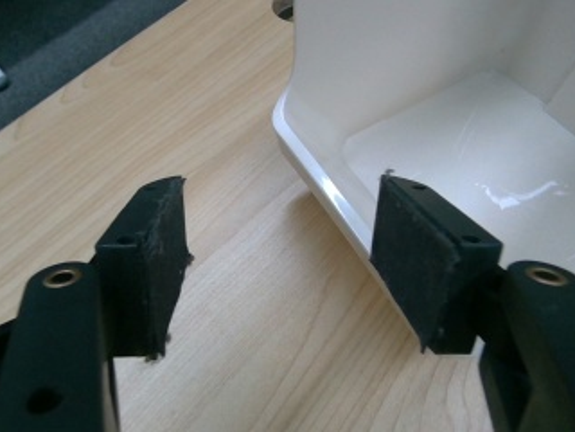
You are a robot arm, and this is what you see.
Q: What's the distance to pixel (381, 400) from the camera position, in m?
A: Its depth is about 0.175 meters.
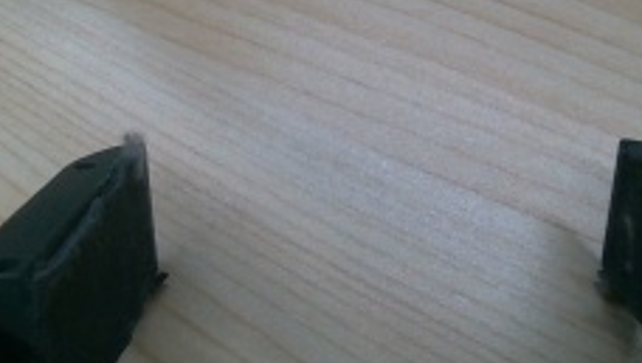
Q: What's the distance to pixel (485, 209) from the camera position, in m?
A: Its depth is about 0.112 meters.
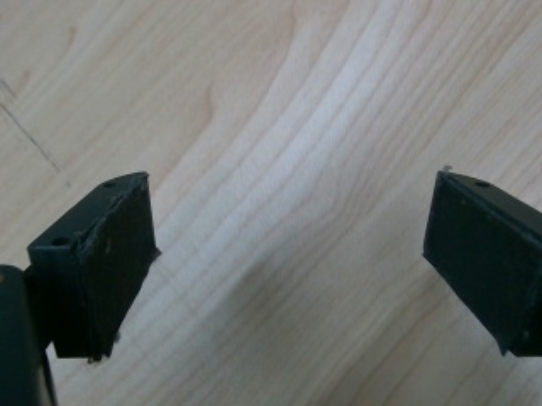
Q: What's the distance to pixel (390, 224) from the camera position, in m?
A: Its depth is about 0.125 meters.
